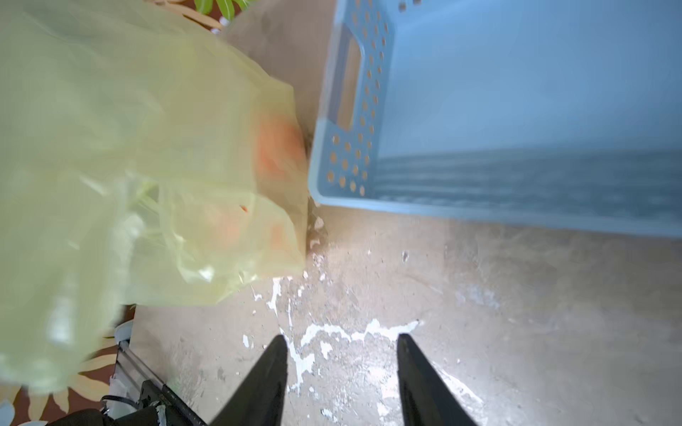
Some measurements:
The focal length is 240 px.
Looking down the gripper's axis, how far ahead of the tips is the light-blue basket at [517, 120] in mm? 134
In the image from the wrist camera, what shift lines the gripper up on the light-blue basket in mm? right 136 and up 65
